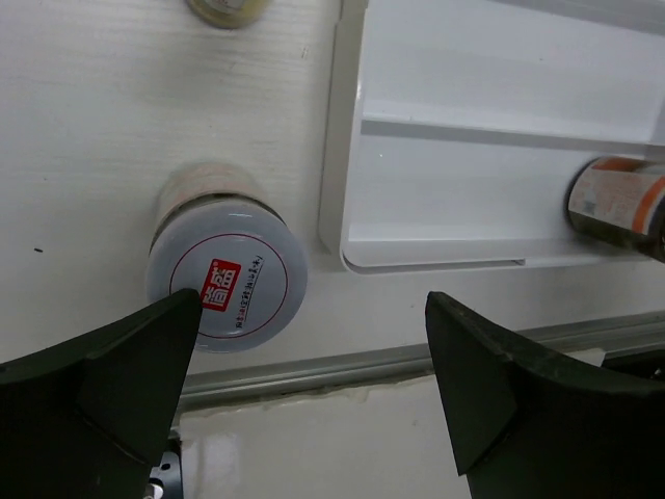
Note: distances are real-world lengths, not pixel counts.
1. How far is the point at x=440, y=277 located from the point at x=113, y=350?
0.259 m
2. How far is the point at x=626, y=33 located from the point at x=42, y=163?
0.367 m
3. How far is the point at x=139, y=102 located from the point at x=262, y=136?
0.065 m
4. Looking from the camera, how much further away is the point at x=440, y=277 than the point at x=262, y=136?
0.082 m
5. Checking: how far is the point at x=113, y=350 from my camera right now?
0.093 m
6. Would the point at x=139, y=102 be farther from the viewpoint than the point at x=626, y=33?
nope
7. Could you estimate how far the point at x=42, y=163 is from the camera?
0.201 m
